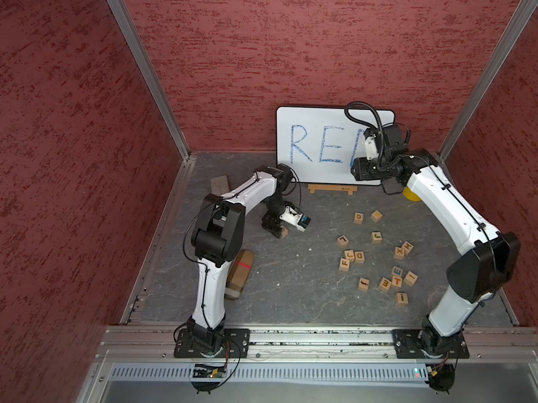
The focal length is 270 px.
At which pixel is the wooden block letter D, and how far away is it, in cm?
(359, 257), 89.6 cm
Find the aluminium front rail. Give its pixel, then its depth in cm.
(117, 344), 77.4 cm
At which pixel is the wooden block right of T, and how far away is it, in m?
(410, 278), 0.852 m
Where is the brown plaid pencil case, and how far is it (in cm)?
(237, 279), 84.2 cm
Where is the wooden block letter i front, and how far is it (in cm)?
(401, 297), 81.4 cm
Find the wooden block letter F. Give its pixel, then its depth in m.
(344, 264), 0.880 m
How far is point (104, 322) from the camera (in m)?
0.772
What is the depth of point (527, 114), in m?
0.808
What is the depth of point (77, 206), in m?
0.671
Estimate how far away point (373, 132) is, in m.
0.665
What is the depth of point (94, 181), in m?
0.726
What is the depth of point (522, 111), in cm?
82.7
